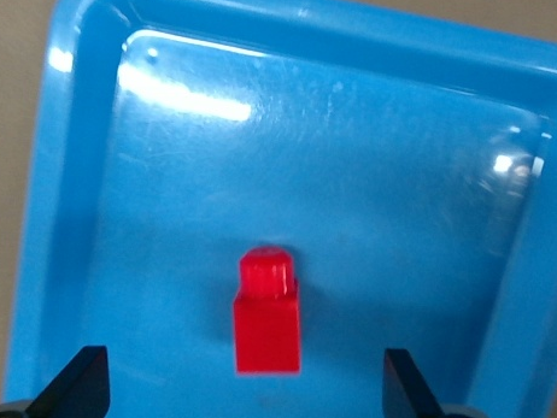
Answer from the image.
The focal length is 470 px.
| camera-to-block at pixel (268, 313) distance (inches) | 9 |
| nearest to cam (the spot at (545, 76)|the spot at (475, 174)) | spot at (545, 76) |
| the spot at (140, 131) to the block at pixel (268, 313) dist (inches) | 4 |
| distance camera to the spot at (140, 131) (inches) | 10 |
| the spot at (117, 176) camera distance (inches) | 10 |
